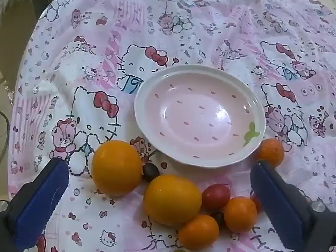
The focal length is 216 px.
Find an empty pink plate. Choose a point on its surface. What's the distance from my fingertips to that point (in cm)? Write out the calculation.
Where the fingertips would meet: pixel (158, 154), depth ≈ 13.1 cm
Empty pink plate: pixel (199, 116), depth ≈ 32.9 cm
Forward = object depth - fingertip depth = 32.9 - 13.1 = 19.8 cm
Right of the fingertips ≈ 6.4 cm
Down from the fingertips ≈ -0.7 cm
Distance = √(forward² + right² + down²) = √(19.8² + 6.4² + (-0.7)²) = 20.8 cm
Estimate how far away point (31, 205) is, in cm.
6.7
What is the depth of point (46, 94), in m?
0.333
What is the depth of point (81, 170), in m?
0.239
